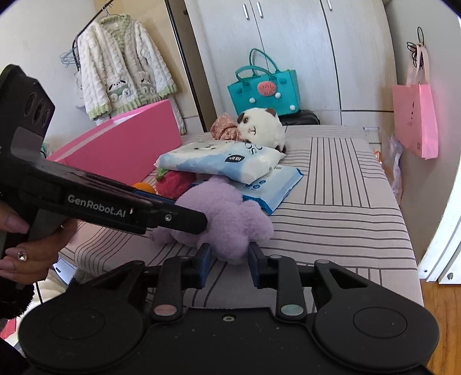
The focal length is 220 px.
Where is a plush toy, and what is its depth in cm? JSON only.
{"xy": [260, 127], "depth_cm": 27.8}
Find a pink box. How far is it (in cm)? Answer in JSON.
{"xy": [122, 148], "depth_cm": 30.9}
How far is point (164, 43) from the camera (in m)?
1.079
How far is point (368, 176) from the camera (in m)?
0.226
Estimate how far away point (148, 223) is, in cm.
12.2
